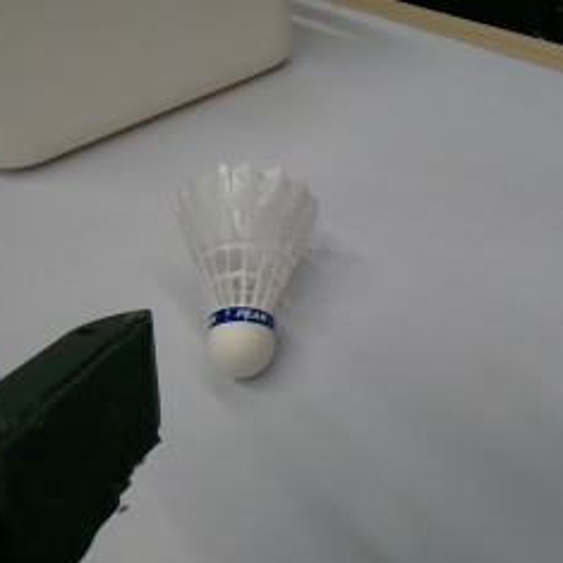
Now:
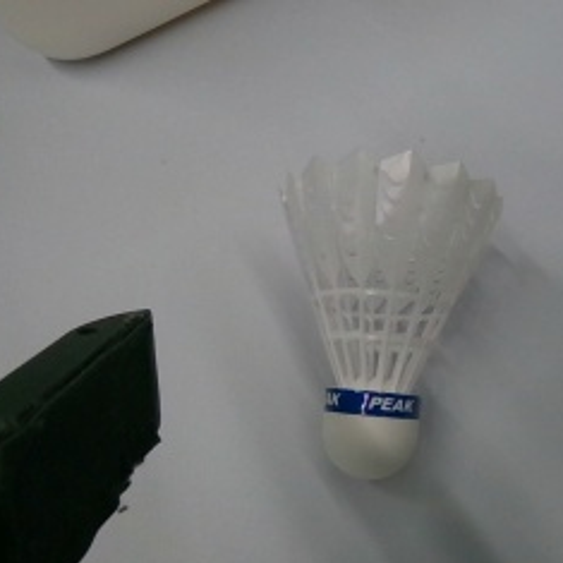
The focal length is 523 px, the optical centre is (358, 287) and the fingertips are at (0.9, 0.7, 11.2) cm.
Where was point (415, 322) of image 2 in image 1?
[264, 265]
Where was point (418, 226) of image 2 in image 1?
[258, 203]
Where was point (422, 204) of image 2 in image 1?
[260, 191]
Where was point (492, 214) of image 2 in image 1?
[310, 207]
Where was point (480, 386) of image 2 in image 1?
[323, 330]
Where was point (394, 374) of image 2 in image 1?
[253, 298]
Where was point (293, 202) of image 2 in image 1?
[182, 207]
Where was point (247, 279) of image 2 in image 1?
[153, 283]
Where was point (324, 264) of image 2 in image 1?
[203, 236]
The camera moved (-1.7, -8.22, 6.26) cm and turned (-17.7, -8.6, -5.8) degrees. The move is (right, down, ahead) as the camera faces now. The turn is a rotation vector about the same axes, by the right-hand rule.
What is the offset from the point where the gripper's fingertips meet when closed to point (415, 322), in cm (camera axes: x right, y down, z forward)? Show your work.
In image 1: (264, 265)
Lens distortion: small
With the camera's turn undone = (264, 265) rotated by (17.7, 8.6, 5.8) degrees = (352, 91)
Parallax in y = 91 - 322 = -231 px
Pixels from centre = 91 - 287 = -196 px
Depth = (focal length * move down - pixels from centre * move ahead) / parallax = (523 * (-8.22) - (-196) * 6.26) / (-231) = (-4299.06 - (-1226.96)) / (-231) = -3072.1 / (-231) = 13.3 cm
Right of the camera = (x - centre x) * depth / focal length = (415 - 358) * 13.3 / 523 = 1.4 cm
Down from the camera = (y - centre y) * depth / focal length = (322 - 287) * 13.3 / 523 = 0.9 cm
From the fingertips = (right, down, depth) - fingertips = (1.4, 0.9, 13.3) - (0.9, 0.7, 11.2) = (0.5, 0.2, 2.1) cm
Would the fingertips close on that exact spot? no
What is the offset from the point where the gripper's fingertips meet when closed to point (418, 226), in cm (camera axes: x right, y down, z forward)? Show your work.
In image 1: (258, 203)
Lens distortion: small
With the camera's turn undone = (258, 203) rotated by (17.7, 8.6, 5.8) degrees = (350, 19)
Parallax in y = 19 - 226 = -207 px
Pixels from centre = 19 - 287 = -268 px
Depth = (focal length * move down - pixels from centre * move ahead) / parallax = (523 * (-8.22) - (-268) * 6.26) / (-207) = (-4299.06 - (-1677.68)) / (-207) = -2621.38 / (-207) = 12.7 cm
Right of the camera = (x - centre x) * depth / focal length = (418 - 358) * 12.7 / 523 = 1.5 cm
Down from the camera = (y - centre y) * depth / focal length = (226 - 287) * 12.7 / 523 = -1.5 cm
From the fingertips = (right, down, depth) - fingertips = (1.5, -1.5, 12.7) - (0.9, 0.7, 11.2) = (0.6, -2.2, 1.5) cm
Would the fingertips close on that exact spot? no
